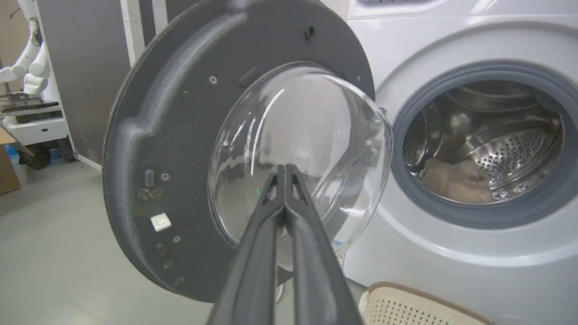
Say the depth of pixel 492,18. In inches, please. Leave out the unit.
13.2
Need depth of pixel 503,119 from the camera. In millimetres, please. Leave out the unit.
638
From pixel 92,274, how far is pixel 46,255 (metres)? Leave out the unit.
0.252
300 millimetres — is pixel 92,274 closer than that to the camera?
no
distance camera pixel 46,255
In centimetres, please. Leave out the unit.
76.3
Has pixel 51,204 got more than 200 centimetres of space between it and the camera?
no
